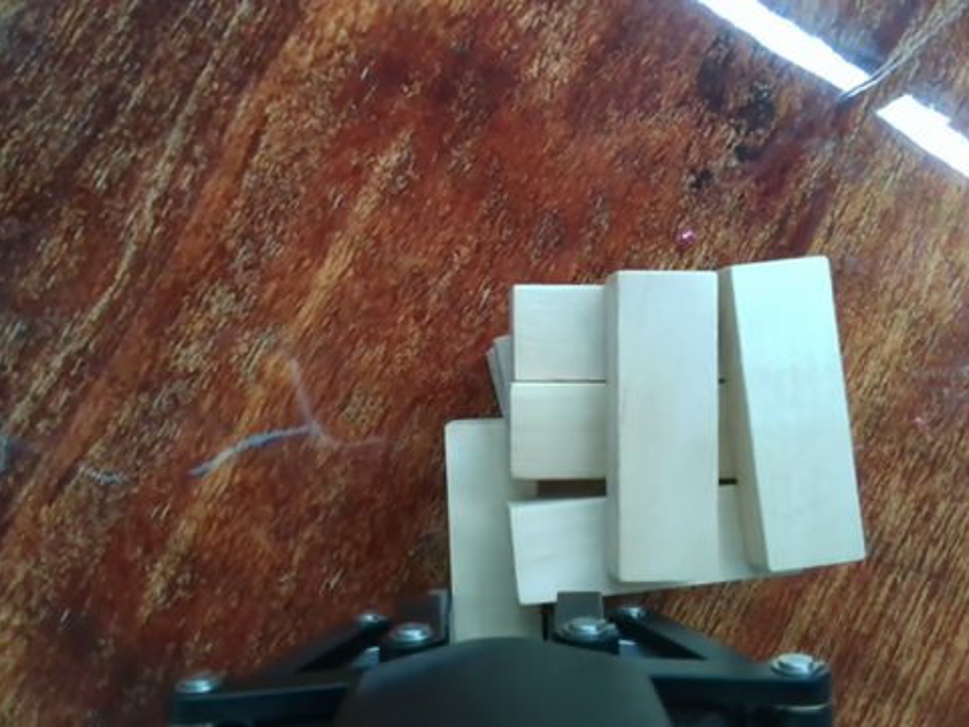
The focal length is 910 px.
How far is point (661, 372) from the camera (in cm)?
22.4
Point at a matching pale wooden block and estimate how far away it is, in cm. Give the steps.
Location: (780, 346)
Opposite edges: (767, 264), (806, 566)
Size in the image = sqrt((806 - 767)^2 + (566 - 264)^2) = 305 px
Physical size: about 7.4 cm
Depth = focal length * physical size / size in the image = 910 * 7.4 / 305 = 22.1 cm
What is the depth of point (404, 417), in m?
0.317
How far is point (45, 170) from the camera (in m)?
0.309
